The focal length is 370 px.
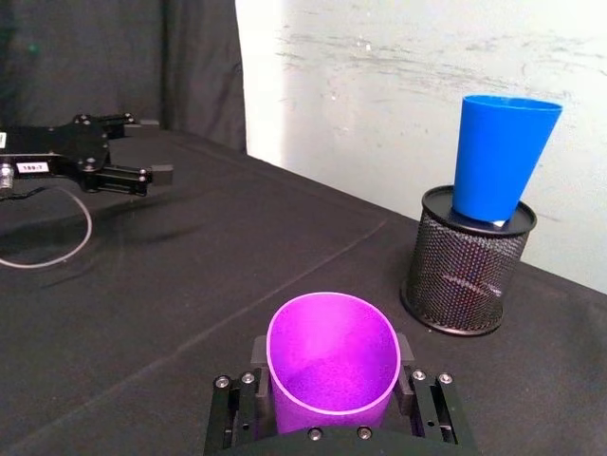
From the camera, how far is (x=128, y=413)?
23.3 centimetres

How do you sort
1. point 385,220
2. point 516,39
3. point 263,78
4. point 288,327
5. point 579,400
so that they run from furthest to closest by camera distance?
point 263,78
point 516,39
point 385,220
point 579,400
point 288,327

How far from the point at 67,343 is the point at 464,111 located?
336 millimetres

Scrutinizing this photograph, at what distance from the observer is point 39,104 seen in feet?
2.209

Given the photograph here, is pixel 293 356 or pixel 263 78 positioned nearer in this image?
pixel 293 356

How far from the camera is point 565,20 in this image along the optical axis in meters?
0.517

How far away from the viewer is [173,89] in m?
0.843

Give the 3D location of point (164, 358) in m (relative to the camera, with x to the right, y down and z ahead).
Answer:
(-0.101, 0.095, 0.272)

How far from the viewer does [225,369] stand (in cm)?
26.6

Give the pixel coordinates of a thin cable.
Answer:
(65, 257)

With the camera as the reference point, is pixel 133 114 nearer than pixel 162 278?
No

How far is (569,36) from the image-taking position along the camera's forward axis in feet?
1.702

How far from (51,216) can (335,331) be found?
1.421 feet

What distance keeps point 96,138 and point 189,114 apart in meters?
0.571

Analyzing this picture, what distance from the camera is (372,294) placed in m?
0.347

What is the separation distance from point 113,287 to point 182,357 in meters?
0.116

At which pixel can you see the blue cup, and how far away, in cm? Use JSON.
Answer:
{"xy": [499, 158], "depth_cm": 24.7}

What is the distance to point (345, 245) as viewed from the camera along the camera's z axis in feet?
1.388

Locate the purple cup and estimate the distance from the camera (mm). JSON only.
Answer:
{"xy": [332, 346], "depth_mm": 173}

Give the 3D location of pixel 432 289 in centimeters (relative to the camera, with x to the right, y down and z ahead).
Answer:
(10.5, 4.9, 30.0)

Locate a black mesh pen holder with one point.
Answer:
[465,275]
